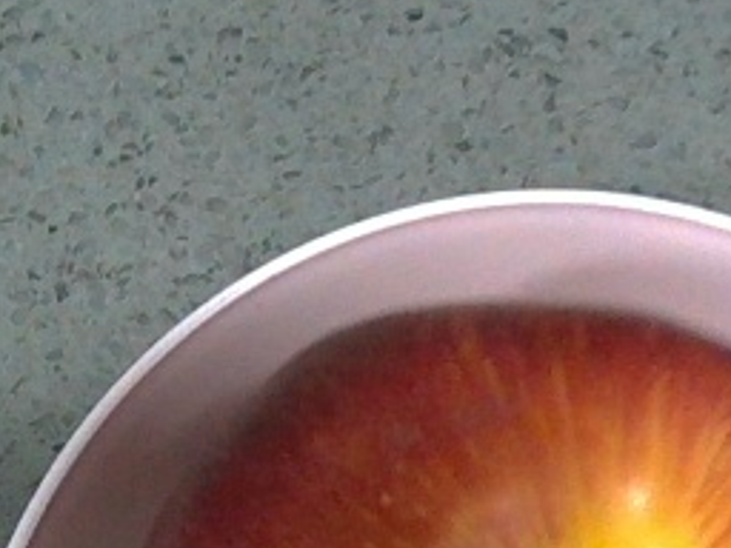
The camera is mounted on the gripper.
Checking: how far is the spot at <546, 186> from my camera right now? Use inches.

Estimated at 7.2 inches.

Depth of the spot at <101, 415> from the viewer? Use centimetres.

Roughly 11.1 centimetres.

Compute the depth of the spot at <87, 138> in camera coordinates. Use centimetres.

It's roughly 18.3 centimetres from the lens.

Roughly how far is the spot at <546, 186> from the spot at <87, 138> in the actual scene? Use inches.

Best guess: 2.8 inches.

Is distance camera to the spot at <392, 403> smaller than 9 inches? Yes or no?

Yes.

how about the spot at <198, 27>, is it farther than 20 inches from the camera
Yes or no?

No.

